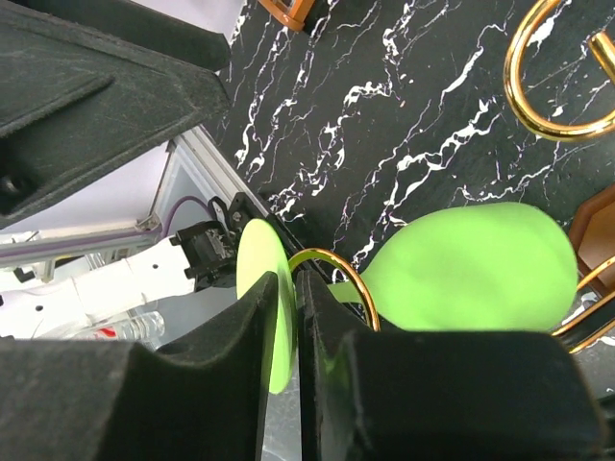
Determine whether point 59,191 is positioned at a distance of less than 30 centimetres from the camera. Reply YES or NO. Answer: YES
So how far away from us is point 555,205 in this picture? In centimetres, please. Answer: Point 555,205 sits about 32.9 centimetres away.
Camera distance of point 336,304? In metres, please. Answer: 0.104 metres, roughly.
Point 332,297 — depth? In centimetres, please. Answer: That's 11.2 centimetres.
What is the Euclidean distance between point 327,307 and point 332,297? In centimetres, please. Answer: I'd say 1.1 centimetres.
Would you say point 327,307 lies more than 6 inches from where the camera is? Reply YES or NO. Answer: NO
